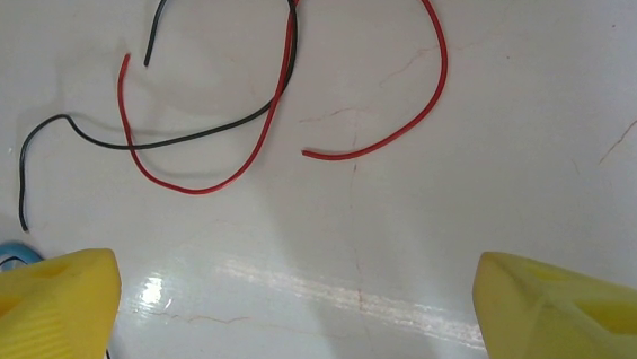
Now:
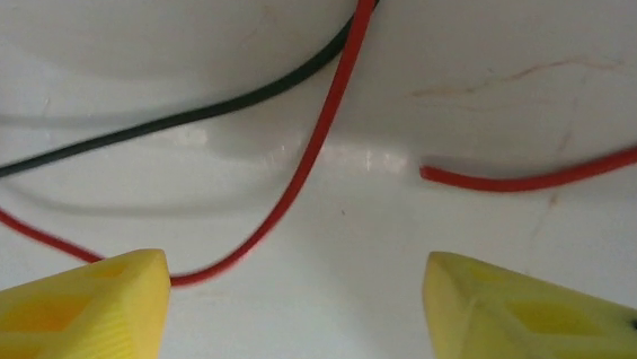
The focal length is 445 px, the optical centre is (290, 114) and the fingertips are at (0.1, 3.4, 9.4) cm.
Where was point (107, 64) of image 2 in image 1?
[196, 109]
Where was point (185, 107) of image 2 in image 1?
[218, 125]
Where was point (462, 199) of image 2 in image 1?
[319, 165]
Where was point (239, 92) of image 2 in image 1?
[237, 119]
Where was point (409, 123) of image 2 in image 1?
[297, 132]
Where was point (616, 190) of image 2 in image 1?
[378, 160]
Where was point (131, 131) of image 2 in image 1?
[198, 134]
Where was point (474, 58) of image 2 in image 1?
[318, 107]
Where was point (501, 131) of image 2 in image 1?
[331, 135]
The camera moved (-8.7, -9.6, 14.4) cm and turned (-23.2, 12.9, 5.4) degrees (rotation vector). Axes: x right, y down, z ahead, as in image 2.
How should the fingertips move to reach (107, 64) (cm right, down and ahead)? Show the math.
Match in image 1: (196, 109)
Lens distortion: small
Without the rotation = (196, 109) rotated by (23.2, -12.9, -5.4) degrees = (59, -75)
Disparity in y = -75 − 64 = -139 px
Pixels from centre = -75 − 114 = -189 px
Depth = (focal length × move down − pixels from centre × move ahead) / disparity = (445 × (-9.6) − (-189) × 14.4) / (-139) = (-4272 − (-2721.6)) / (-139) = -1550.4 / (-139) = 11.2 cm
Right of the camera = (x − centre x) × depth / focal length = (107 − 290) × 11.2 / 445 = -4.6 cm
Down from the camera = (y − centre y) × depth / focal length = (64 − 114) × 11.2 / 445 = -1.3 cm
From the fingertips = (right, down, depth) − fingertips = (-4.6, -1.3, 11.2) − (0.1, 3.4, 9.4) = (-4.7, -4.7, 1.8) cm
Would the fingertips close on that exact spot? no
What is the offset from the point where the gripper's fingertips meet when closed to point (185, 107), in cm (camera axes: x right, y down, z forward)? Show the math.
Match in image 1: (218, 125)
Lens distortion: small
Without the rotation = (218, 125) rotated by (23.2, -12.9, -5.4) degrees = (90, -57)
Disparity in y = -57 − 107 = -164 px
Pixels from centre = -57 − 114 = -171 px
Depth = (focal length × move down − pixels from centre × move ahead) / disparity = (445 × (-9.6) − (-171) × 14.4) / (-164) = (-4272 − (-2462.4)) / (-164) = -1809.6 / (-164) = 11.0 cm
Right of the camera = (x − centre x) × depth / focal length = (185 − 290) × 11.0 / 445 = -2.6 cm
Down from the camera = (y − centre y) × depth / focal length = (107 − 114) × 11.0 / 445 = -0.2 cm
From the fingertips = (right, down, depth) − fingertips = (-2.6, -0.2, 11.0) − (0.1, 3.4, 9.4) = (-2.7, -3.6, 1.6) cm
Would the fingertips close on that exact spot? no
